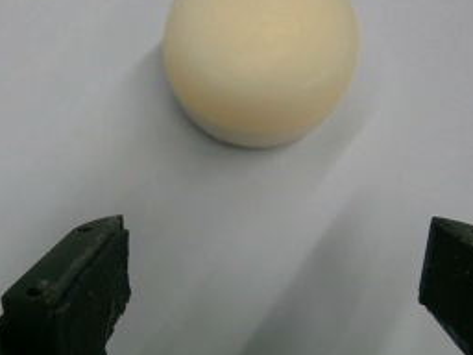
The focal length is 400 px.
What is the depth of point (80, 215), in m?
0.146
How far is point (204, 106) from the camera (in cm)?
13.3
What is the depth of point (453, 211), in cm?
15.2
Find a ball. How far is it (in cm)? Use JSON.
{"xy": [261, 63], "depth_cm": 12.8}
